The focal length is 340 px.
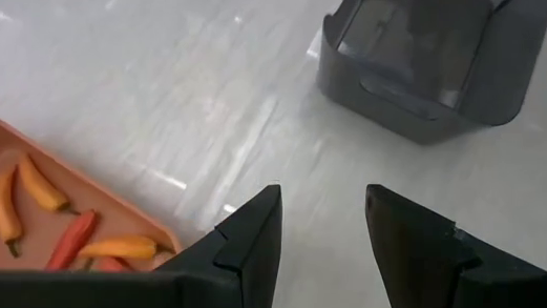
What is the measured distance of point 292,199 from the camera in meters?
0.269

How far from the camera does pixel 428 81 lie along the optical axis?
29.4 cm

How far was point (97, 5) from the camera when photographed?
0.306 m

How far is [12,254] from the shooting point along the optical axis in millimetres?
253

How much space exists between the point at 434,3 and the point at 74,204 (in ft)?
1.170

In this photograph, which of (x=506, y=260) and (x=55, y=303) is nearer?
(x=55, y=303)

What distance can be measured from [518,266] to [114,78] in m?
0.303

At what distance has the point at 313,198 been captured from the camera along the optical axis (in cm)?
27.0

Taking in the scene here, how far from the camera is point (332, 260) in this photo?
0.849 feet

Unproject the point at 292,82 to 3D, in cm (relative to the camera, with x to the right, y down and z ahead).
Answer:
(1.7, -6.2, 29.3)

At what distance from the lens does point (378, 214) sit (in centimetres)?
9.3

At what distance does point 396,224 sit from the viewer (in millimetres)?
81

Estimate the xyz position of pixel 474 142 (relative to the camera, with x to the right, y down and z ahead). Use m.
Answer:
(0.173, -0.010, 0.283)

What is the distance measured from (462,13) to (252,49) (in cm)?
20.5

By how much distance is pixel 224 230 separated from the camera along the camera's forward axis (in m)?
0.075

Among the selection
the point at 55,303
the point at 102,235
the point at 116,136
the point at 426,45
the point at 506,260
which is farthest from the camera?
the point at 426,45

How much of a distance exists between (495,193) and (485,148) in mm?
39

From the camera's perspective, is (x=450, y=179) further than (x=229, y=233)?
Yes

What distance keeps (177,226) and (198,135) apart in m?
0.073

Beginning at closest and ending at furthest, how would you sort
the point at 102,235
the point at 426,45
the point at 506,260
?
the point at 506,260 → the point at 102,235 → the point at 426,45

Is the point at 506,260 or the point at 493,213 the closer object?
the point at 506,260

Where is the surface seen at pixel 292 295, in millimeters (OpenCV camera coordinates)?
(14, 105, 252)

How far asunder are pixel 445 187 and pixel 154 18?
290 millimetres
